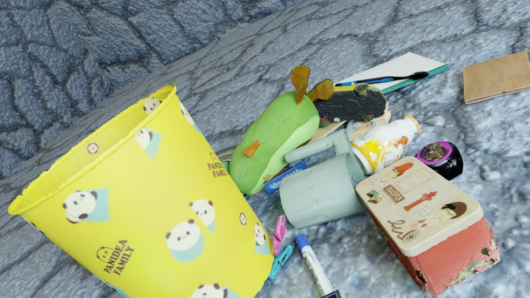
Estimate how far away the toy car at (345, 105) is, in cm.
74.6
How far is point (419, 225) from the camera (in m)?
0.423
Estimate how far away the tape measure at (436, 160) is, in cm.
55.2
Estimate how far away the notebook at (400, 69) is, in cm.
86.0
